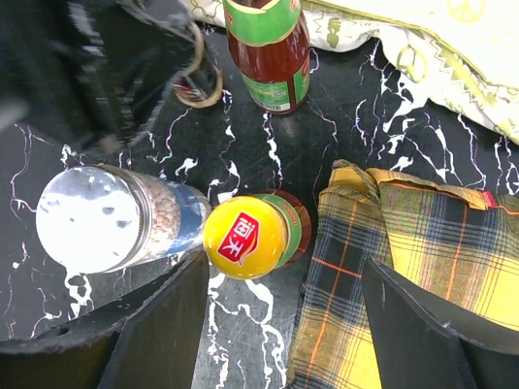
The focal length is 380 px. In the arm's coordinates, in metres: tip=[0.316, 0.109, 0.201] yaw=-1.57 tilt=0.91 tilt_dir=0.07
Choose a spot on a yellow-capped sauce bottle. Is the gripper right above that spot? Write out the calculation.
Yellow-capped sauce bottle: pixel (266, 22)
Spot straight below the gripper: (281, 267)
Error right in the image ≈ -0.011 m
Error up in the image ≈ 0.121 m
Image right, in the arm's axes = (cos(yaw), sin(yaw)) = (cos(-1.57), sin(-1.57)) = (0.001, -1.000)
Image up, in the arm's axes = (-sin(yaw), cos(yaw)) = (1.000, 0.001)
Move = error right × image right + error up × image up = -0.011 × (0.001, -1.000) + 0.121 × (1.000, 0.001) = (0.121, 0.011) m
New position = tip + move = (0.316, 0.109) + (0.121, 0.011) = (0.437, 0.120) m
Length of the move = √(0.121² + 0.011²) = 0.121 m
Lined up (within 0.02 m)? 0.121 ≥ 0.02, so no
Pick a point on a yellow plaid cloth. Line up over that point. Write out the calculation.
Yellow plaid cloth: pixel (505, 255)
Spot straight below the gripper: (281, 267)
Error right in the image ≈ 0.149 m
Error up in the image ≈ -0.004 m
Image right, in the arm's axes = (cos(yaw), sin(yaw)) = (cos(-1.57), sin(-1.57)) = (0.001, -1.000)
Image up, in the arm's axes = (-sin(yaw), cos(yaw)) = (1.000, 0.001)
Move = error right × image right + error up × image up = 0.149 × (0.001, -1.000) + (-0.004) × (1.000, 0.001) = (-0.004, -0.149) m
New position = tip + move = (0.316, 0.109) + (-0.004, -0.149) = (0.312, -0.040) m
Length of the move = √((-0.004)² + (-0.149)²) = 0.149 m
Lined up before moving (within 0.02 m)? 0.149 ≥ 0.02, so no
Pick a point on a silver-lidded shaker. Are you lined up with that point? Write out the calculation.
Silver-lidded shaker: pixel (106, 218)
Spot straight below the gripper: (281, 267)
Error right in the image ≈ -0.093 m
Error up in the image ≈ 0.022 m
Image right, in the arm's axes = (cos(yaw), sin(yaw)) = (cos(-1.57), sin(-1.57)) = (0.001, -1.000)
Image up, in the arm's axes = (-sin(yaw), cos(yaw)) = (1.000, 0.001)
Move = error right × image right + error up × image up = -0.093 × (0.001, -1.000) + 0.022 × (1.000, 0.001) = (0.022, 0.093) m
New position = tip + move = (0.316, 0.109) + (0.022, 0.093) = (0.338, 0.202) m
Length of the move = √(0.022² + 0.093²) = 0.096 m
Lined up (within 0.02 m)? 0.096 ≥ 0.02, so no
